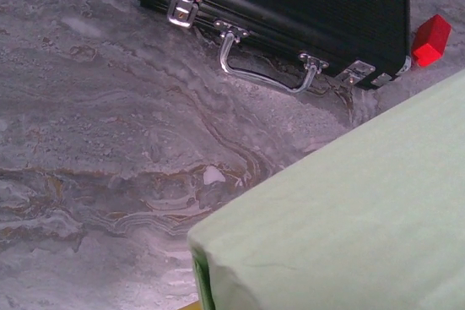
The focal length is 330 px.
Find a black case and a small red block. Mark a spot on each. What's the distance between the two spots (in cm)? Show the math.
Black case: pixel (351, 29), depth ≈ 33.2 cm
Small red block: pixel (432, 35), depth ≈ 43.6 cm
Gap across the image ≈ 15.3 cm
Depth gap = 43.6 - 33.2 = 10.4 cm
Total distance = sqrt(gap across the image^2 + depth gap^2) = sqrt(15.3^2 + 10.4^2) = 18.5 cm
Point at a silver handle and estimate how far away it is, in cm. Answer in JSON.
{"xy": [314, 66], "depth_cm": 34.8}
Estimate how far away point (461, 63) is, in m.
0.495
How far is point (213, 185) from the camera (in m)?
0.317
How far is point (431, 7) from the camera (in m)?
0.495
